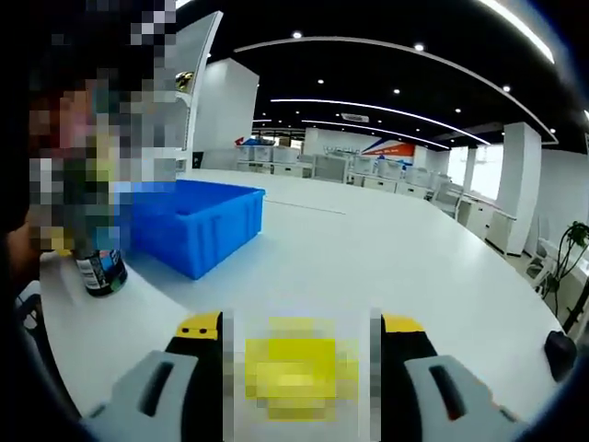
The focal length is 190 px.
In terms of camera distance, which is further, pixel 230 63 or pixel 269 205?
pixel 230 63

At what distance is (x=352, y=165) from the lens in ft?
7.458

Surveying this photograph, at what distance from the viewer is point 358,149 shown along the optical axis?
16.811ft

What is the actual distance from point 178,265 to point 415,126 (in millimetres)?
6521

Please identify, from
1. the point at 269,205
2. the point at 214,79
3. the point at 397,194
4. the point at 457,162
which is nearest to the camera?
the point at 269,205

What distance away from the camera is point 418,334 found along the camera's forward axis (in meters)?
0.067

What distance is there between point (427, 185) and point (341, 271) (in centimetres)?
240.7

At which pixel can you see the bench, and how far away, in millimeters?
[386,267], 255 millimeters

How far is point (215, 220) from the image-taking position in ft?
0.626

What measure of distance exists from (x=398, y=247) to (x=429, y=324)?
19.0cm

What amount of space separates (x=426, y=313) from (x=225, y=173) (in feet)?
3.701

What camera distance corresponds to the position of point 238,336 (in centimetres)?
12.9

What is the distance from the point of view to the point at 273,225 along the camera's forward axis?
0.367m

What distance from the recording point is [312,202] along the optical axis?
1.883ft

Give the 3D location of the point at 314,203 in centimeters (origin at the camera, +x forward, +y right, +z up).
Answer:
(54.9, 2.8, 5.1)

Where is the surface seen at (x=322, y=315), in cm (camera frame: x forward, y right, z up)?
(16.5, 1.7, -8.6)

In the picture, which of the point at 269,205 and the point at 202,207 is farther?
the point at 269,205

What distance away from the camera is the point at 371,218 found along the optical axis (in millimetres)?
477
